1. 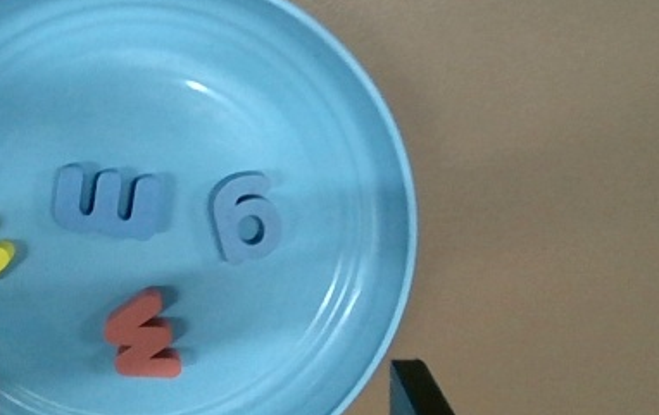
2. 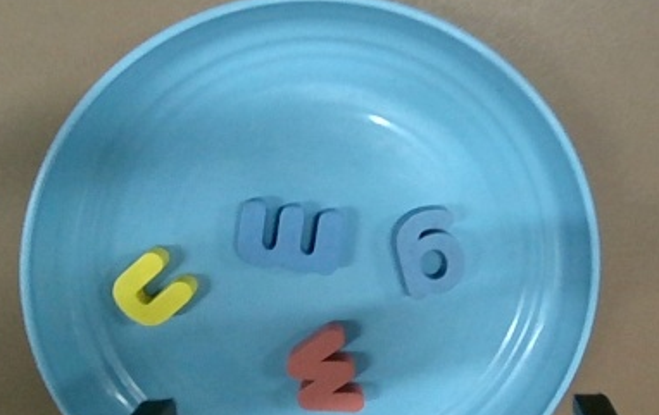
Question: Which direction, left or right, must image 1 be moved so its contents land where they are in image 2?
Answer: right

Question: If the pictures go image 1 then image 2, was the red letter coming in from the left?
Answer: yes

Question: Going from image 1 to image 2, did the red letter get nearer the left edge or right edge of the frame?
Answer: right edge

